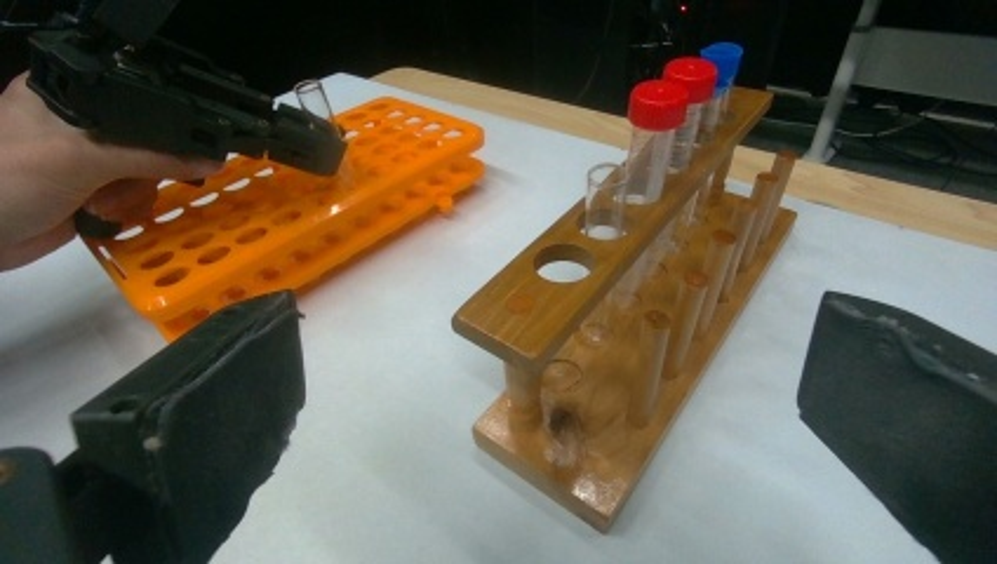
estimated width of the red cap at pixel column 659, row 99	2 cm
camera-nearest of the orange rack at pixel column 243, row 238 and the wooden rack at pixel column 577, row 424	the wooden rack
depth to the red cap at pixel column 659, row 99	18 cm
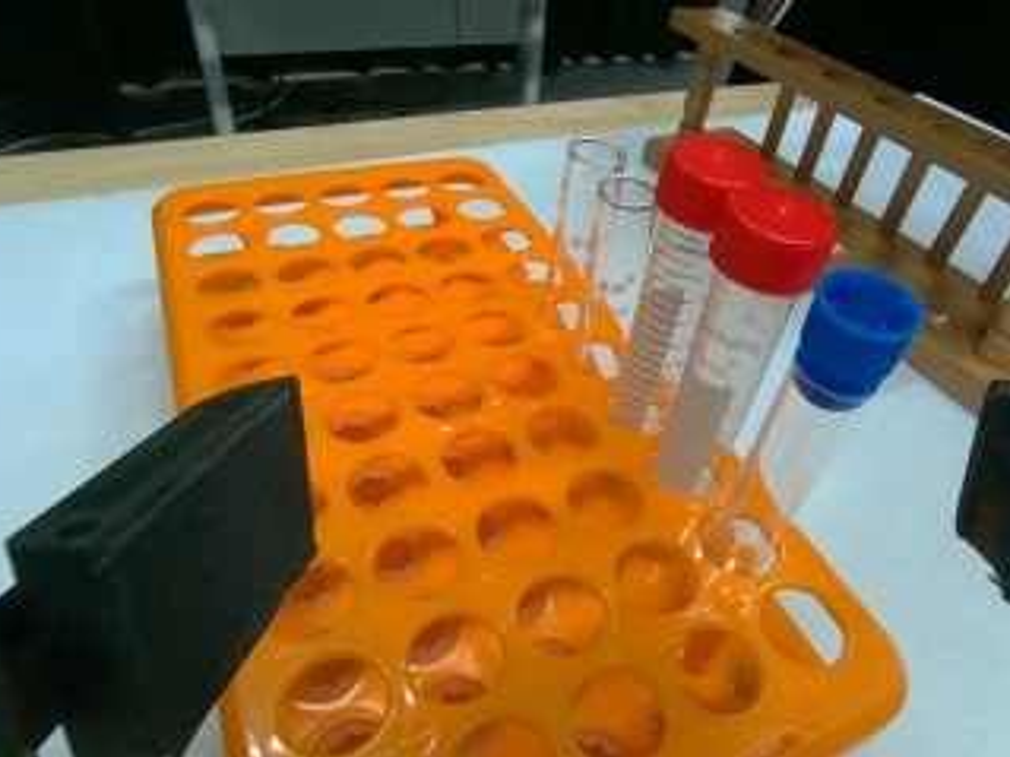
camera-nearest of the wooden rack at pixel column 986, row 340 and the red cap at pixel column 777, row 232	the red cap
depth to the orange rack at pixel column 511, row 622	13 cm
